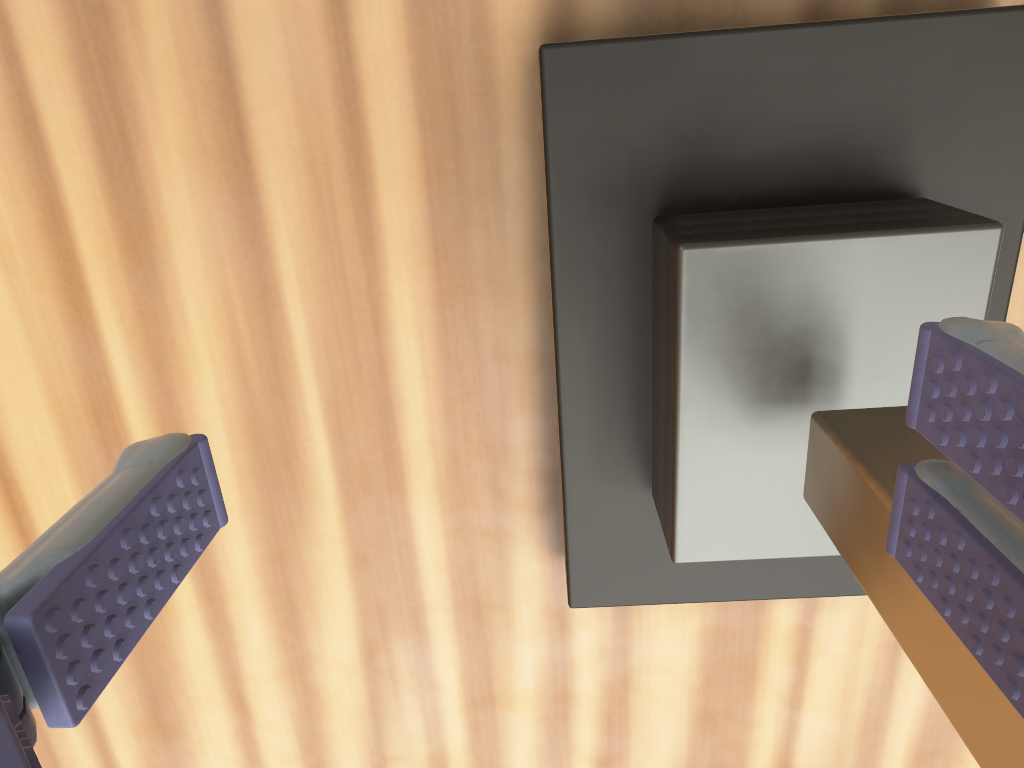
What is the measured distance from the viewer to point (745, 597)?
30.6cm

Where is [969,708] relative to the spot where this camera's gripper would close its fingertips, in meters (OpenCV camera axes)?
(0.072, 0.043, -0.003)

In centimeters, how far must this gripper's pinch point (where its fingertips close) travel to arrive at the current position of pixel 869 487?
7.9

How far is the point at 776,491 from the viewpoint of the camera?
23.4 cm

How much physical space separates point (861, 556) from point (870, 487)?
18mm

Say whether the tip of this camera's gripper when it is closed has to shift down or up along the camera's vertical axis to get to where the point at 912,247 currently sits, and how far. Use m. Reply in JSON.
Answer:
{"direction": "up", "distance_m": 0.051}

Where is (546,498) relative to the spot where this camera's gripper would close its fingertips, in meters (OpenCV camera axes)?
(0.008, 0.038, 0.200)

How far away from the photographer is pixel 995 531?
107 mm

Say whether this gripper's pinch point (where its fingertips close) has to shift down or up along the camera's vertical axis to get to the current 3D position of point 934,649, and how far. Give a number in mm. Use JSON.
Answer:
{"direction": "down", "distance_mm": 37}

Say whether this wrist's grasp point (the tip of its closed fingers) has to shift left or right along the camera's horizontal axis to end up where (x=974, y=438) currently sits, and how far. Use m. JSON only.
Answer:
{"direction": "right", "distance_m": 0.059}

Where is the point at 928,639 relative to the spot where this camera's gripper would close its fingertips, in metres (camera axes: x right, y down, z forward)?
(0.073, 0.036, 0.010)

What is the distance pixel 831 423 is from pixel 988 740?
0.267 feet

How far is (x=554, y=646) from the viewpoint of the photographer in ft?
1.194

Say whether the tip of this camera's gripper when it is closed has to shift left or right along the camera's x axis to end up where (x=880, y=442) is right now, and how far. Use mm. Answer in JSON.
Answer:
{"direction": "right", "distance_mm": 82}

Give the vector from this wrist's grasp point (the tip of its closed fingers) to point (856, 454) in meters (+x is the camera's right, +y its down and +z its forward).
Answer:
(0.074, 0.003, 0.042)

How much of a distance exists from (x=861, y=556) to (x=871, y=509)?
14 millimetres

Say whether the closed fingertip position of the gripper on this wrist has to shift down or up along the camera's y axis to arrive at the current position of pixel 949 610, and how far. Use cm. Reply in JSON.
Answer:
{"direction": "down", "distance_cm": 2.2}

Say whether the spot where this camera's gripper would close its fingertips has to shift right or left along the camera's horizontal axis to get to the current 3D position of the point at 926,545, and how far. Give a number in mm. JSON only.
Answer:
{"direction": "right", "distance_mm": 61}

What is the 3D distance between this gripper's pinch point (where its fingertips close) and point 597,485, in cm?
16.1

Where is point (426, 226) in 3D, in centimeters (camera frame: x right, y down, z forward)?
(-3.3, -6.1, 28.3)
